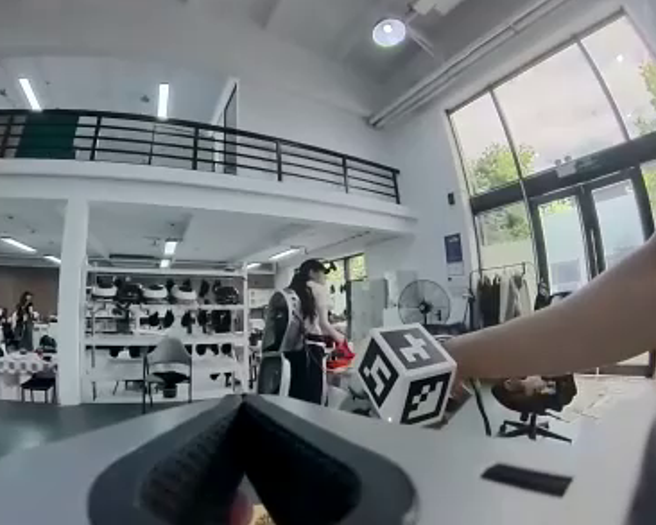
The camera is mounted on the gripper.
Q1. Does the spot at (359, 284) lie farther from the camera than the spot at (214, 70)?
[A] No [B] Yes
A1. [B] Yes

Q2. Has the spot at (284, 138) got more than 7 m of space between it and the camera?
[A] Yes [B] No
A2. [B] No

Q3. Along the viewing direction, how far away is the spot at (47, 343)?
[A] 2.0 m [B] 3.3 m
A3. [B] 3.3 m

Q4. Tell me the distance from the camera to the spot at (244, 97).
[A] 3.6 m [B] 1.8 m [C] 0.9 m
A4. [A] 3.6 m

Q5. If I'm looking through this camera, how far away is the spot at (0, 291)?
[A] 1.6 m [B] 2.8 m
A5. [B] 2.8 m

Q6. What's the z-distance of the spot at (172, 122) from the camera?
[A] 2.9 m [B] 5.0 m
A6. [A] 2.9 m

